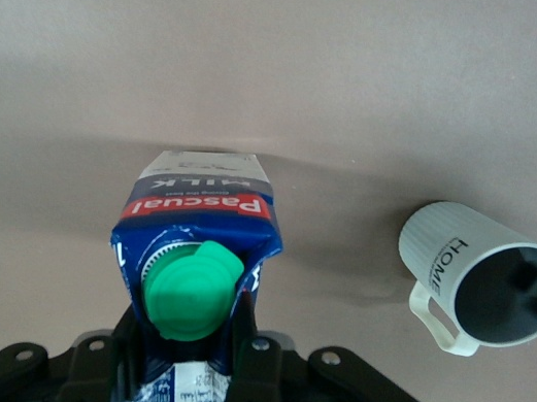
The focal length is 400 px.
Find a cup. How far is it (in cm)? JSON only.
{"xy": [466, 259], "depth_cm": 26.9}
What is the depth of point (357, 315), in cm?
38.7
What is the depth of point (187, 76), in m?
0.329
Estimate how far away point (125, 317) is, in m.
0.137
